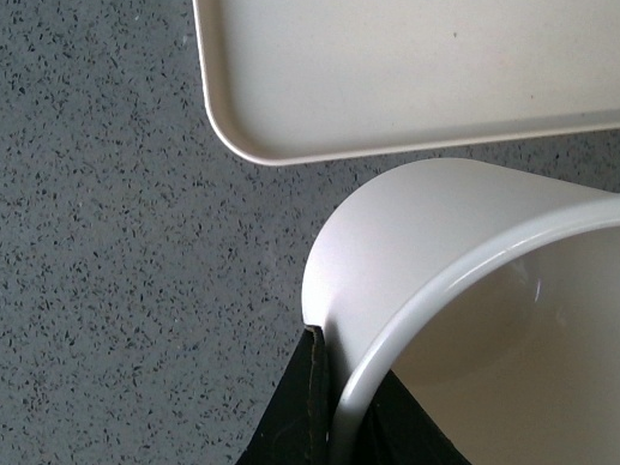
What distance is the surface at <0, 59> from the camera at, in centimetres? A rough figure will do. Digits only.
22
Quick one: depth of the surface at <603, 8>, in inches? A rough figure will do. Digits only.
10
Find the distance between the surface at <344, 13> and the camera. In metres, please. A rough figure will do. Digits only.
0.25
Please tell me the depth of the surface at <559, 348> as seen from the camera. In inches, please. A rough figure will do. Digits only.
6
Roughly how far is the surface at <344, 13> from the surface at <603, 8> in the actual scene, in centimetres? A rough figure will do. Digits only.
14
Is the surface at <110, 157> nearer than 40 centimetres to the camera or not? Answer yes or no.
Yes.
